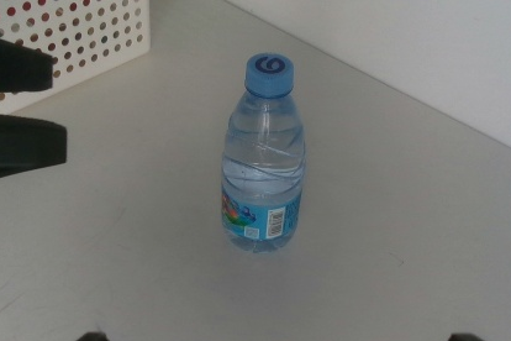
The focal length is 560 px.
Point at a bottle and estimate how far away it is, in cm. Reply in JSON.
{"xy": [264, 159], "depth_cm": 39.8}
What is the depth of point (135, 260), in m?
0.470
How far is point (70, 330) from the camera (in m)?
0.421
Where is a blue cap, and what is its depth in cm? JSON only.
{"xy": [269, 67], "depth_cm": 37.3}
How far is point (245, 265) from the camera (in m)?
0.474
